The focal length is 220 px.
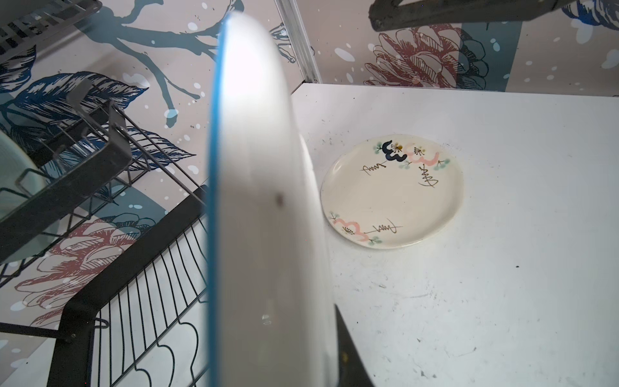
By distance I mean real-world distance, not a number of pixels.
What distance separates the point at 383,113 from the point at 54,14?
0.50 m

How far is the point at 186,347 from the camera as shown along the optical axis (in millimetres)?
287

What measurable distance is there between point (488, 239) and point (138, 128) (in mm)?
642

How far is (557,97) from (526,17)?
35.9 centimetres

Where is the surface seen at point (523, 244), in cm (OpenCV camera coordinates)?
(23.4, 5.7, 23.7)

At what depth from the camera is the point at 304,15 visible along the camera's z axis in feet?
1.96

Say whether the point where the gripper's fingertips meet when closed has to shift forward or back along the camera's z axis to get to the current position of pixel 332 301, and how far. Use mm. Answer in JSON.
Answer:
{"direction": "forward", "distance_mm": 169}

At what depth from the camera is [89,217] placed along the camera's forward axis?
0.45 metres

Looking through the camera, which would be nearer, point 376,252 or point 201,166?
point 376,252

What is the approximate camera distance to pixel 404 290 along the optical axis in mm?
253

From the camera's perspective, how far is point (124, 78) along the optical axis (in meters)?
0.43

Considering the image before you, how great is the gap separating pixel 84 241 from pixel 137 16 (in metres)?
0.44

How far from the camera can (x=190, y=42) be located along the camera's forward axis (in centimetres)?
49.0

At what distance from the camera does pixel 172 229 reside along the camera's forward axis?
407 millimetres

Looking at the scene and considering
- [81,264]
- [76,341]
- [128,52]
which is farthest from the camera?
[81,264]

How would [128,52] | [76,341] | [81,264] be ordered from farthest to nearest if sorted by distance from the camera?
[81,264]
[128,52]
[76,341]

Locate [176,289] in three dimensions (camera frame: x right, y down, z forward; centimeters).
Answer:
(-21.3, 15.3, 35.3)

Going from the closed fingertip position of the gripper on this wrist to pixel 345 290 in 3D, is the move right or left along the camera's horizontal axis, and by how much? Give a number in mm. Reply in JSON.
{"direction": "right", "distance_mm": 48}

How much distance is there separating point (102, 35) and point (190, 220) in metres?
0.35

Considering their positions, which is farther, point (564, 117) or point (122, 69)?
point (122, 69)

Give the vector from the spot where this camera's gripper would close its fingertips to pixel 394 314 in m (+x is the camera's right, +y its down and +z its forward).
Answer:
(0.097, 0.080, 0.148)

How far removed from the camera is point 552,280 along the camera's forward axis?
212 millimetres

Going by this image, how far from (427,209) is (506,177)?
0.356ft

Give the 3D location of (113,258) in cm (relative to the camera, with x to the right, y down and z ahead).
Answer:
(-44.7, 14.9, 49.9)

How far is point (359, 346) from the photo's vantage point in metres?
0.24

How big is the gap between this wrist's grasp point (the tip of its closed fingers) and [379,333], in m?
0.19

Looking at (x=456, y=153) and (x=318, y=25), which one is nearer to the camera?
(x=456, y=153)
